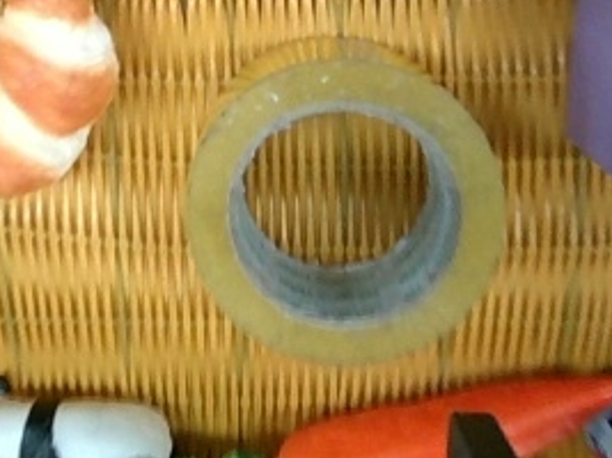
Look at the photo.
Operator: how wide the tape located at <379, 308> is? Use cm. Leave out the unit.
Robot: 11
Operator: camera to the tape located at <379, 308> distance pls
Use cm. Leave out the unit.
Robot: 32
